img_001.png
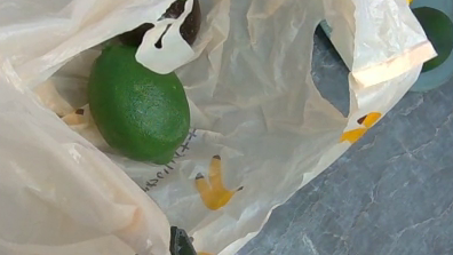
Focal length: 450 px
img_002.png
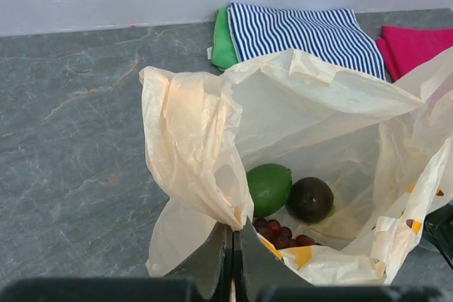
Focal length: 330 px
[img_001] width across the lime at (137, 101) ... 3 inches
